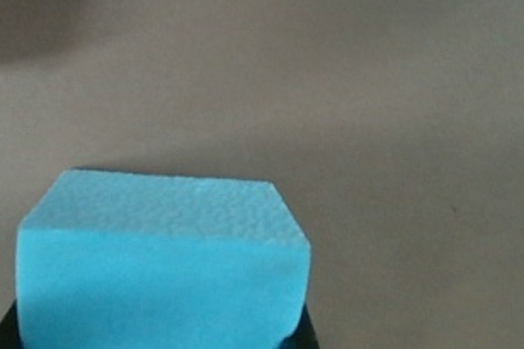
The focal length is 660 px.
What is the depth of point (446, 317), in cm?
19.2
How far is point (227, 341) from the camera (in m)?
0.135
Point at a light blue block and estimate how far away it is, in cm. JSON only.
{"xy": [159, 283], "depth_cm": 13.2}
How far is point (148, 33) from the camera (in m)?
0.182
